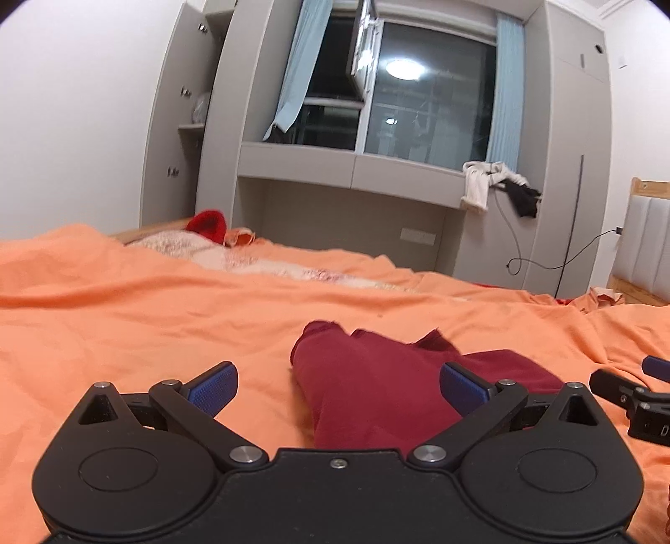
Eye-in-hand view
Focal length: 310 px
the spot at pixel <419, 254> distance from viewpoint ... 2.3 m.
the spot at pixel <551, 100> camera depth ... 1.4 m.
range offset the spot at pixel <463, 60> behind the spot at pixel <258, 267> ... 1.3 m.
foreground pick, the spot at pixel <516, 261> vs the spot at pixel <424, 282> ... The spot at pixel <424, 282>.
